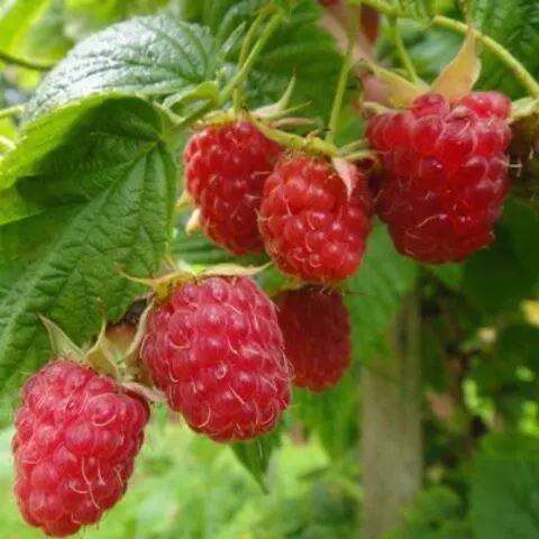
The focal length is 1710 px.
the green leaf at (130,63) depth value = 253 millimetres
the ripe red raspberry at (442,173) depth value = 242 millimetres
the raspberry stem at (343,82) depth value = 251 millimetres
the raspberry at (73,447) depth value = 231 millimetres
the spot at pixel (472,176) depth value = 241 millimetres
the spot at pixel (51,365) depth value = 237 millimetres
